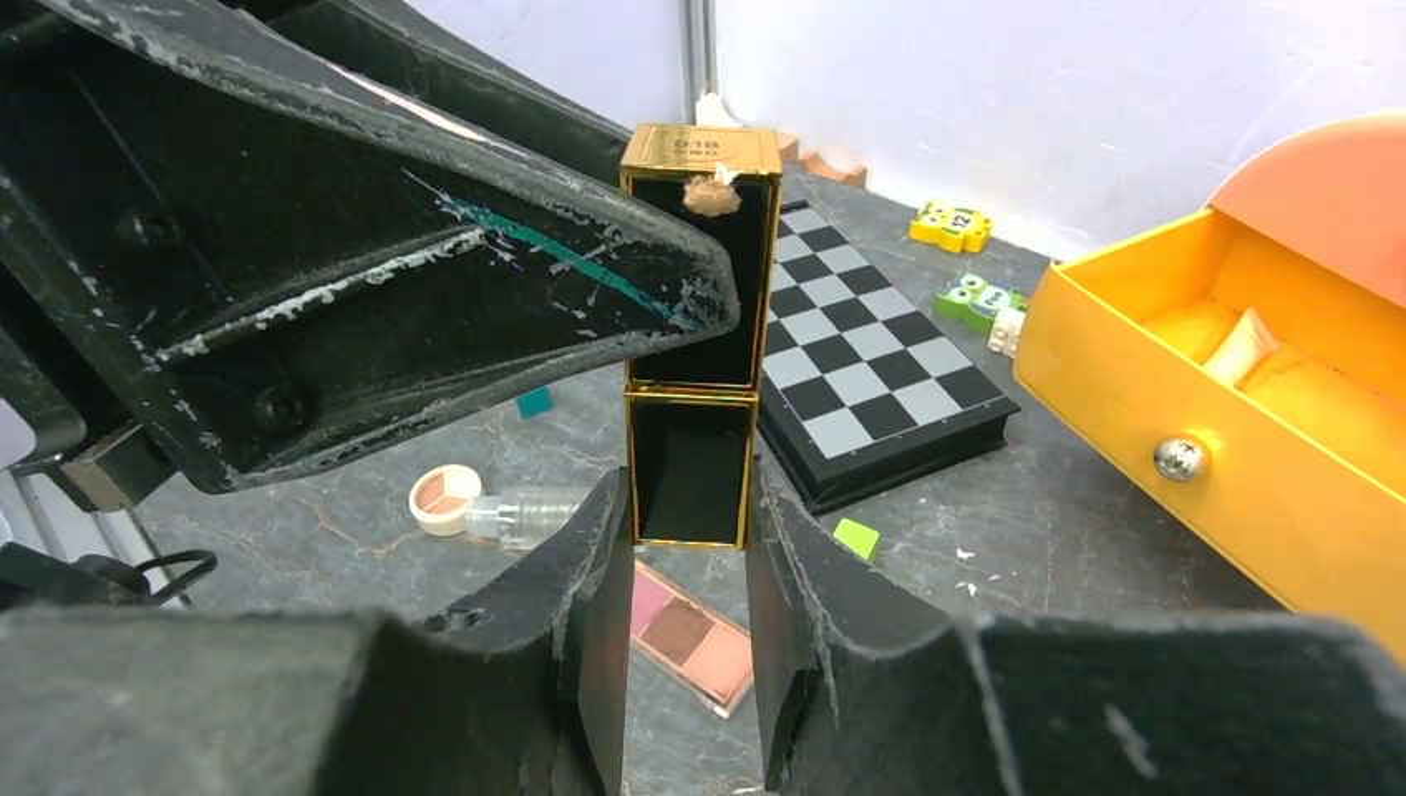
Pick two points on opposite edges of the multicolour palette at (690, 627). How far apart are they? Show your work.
Real size ~ 4.1 cm
Edges: (665, 666), (705, 607)
Size in the image = sqrt((705 - 665)**2 + (666 - 607)**2) = 71 px
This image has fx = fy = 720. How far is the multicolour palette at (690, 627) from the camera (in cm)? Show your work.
Depth = focal length * real size / size in the image = 720 * 4.1 / 71 = 41.6 cm
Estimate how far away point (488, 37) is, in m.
0.68
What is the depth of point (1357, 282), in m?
0.35
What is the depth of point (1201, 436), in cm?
32.3
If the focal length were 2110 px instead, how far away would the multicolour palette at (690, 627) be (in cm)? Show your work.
Depth = focal length * real size / size in the image = 2110 * 4.1 / 71 = 121.8 cm
